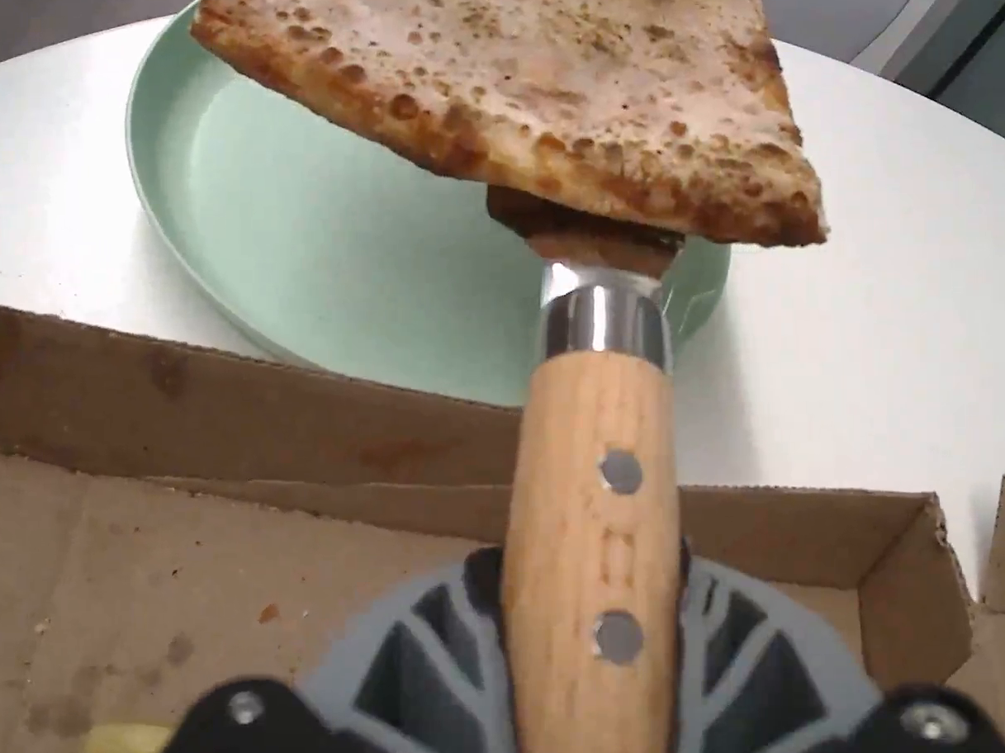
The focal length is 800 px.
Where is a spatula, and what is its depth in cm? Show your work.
Position in the image: (592, 558)
Edge pixels: (502, 578), (679, 573)
Span in the image = sqrt((679 - 502)**2 + (578 - 573)**2) = 177 px
Real span ~ 2.1 cm
Distance from the camera = focal length * real span / span in the image = 800 * 2.1 / 177 = 9.5 cm
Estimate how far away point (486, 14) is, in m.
0.164
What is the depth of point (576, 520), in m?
0.094
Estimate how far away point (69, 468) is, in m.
0.165
